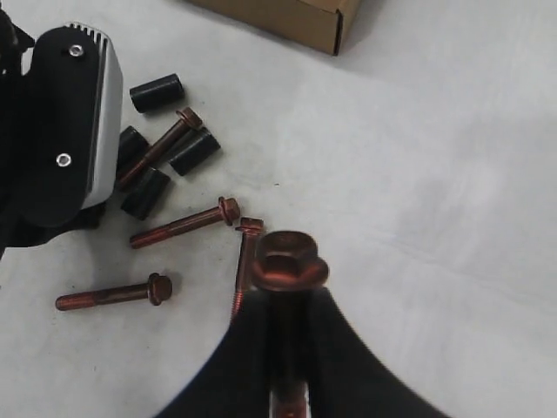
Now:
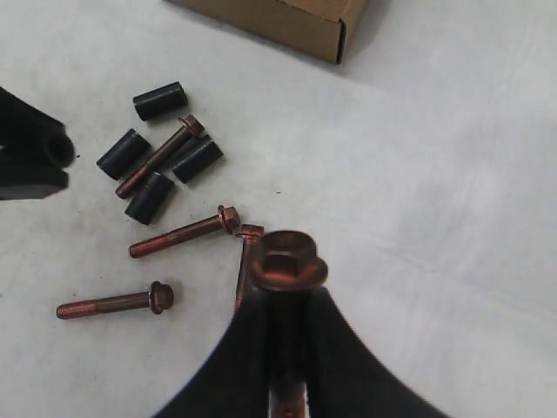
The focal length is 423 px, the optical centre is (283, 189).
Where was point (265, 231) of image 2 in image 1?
[265, 225]
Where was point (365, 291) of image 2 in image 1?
[364, 282]
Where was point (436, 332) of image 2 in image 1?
[434, 323]
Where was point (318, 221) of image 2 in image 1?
[317, 213]
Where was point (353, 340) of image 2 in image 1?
on the gripper
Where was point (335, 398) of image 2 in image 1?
on the gripper
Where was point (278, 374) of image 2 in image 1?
on the gripper
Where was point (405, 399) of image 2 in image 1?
on the gripper
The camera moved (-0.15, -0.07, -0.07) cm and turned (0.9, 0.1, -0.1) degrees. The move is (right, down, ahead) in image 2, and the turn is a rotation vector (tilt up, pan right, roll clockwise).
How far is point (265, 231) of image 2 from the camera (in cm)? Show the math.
In image 1: (265, 225)
Lens distortion: small
Corrected for the turn = (265, 225) rotated by (-0.9, -0.1, 0.1) degrees = (264, 232)
Parallax in x = 264 - 265 = -1 px, too small to triangulate
Depth by eye: about 28.0 cm
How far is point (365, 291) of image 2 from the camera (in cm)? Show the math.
In image 1: (364, 282)
Lens distortion: small
Corrected for the turn = (364, 282) rotated by (-0.9, -0.1, 0.1) degrees = (363, 289)
Parallax in x = 363 - 365 = -2 px, too small to triangulate
Depth by eye: about 26.8 cm
